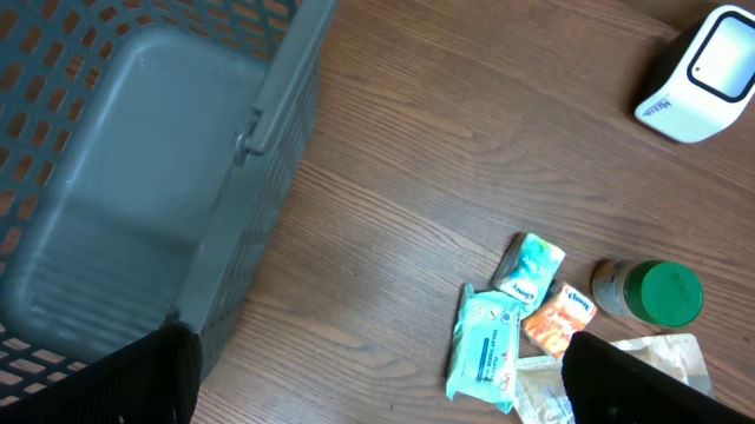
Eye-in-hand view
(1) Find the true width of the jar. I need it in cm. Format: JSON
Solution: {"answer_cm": 6.3}
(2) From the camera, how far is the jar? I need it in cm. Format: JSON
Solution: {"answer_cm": 38.0}
